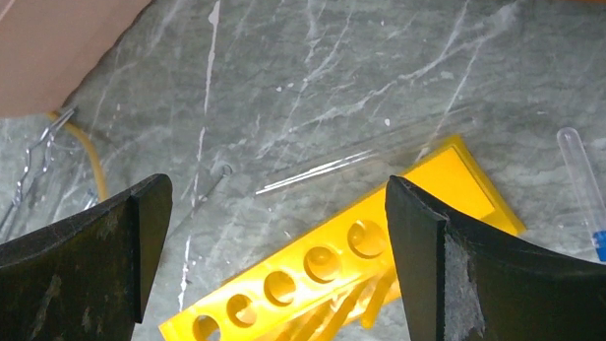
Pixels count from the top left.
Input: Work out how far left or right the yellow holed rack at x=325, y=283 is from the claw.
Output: Right: 2.4 cm
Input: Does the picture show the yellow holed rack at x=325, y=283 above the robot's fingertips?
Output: No
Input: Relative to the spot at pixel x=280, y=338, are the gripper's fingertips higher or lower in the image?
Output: Higher
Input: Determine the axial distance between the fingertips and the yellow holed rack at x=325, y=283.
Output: 1.1 cm
